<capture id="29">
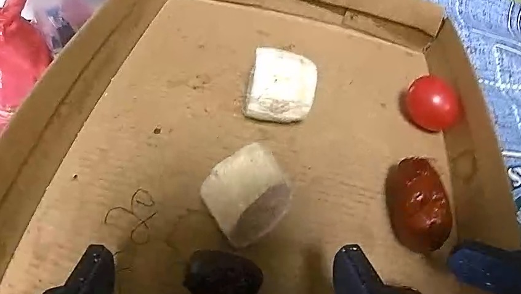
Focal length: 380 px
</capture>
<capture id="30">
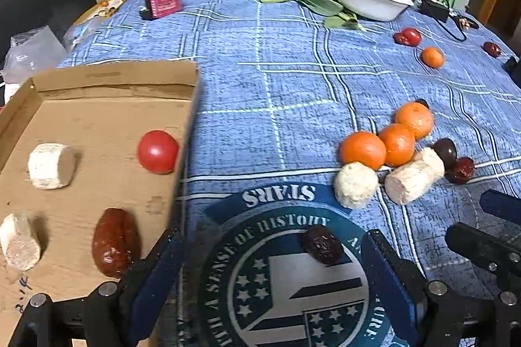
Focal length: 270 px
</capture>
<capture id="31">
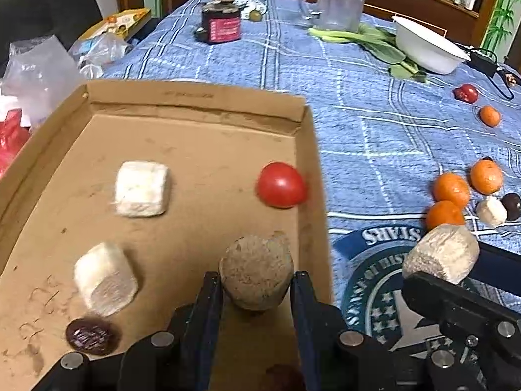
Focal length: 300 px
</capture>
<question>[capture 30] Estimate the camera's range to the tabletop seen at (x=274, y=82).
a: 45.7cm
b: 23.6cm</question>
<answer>b</answer>
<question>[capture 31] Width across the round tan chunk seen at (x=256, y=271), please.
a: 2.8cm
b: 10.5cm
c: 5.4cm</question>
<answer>a</answer>
